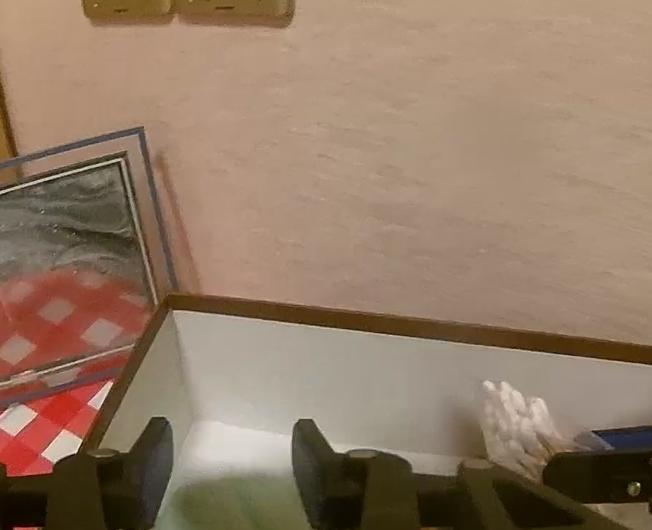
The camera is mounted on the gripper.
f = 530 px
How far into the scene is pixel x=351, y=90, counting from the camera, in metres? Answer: Pixel x=351, y=90 sits about 0.299 metres away.
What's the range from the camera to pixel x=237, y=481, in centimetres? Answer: It's 32.1 centimetres away.
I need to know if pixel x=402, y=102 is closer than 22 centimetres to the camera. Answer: No
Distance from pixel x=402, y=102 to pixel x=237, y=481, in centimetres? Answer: ~25.2 centimetres
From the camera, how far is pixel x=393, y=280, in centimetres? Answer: The camera is 35.7 centimetres from pixel x=393, y=280.
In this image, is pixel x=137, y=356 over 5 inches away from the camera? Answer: Yes
